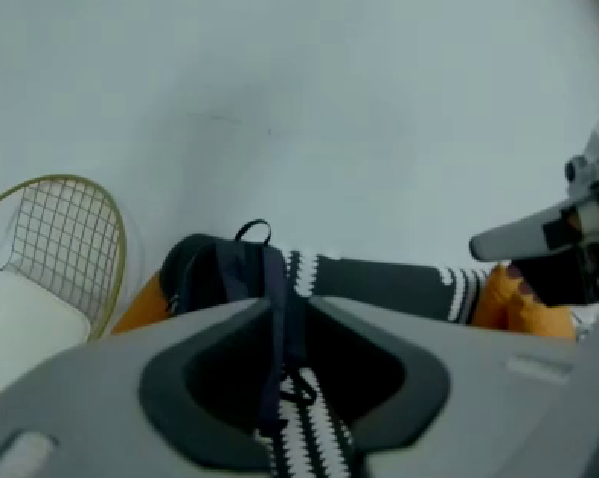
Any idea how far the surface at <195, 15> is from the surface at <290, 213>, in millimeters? 536 millimeters
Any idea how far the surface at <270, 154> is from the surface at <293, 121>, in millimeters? 96 millimeters
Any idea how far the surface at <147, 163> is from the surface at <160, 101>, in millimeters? 155 millimeters
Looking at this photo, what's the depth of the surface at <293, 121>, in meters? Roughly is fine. 0.48 meters
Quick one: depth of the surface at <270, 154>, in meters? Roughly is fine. 0.51 meters
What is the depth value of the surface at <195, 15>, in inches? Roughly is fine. 13 inches
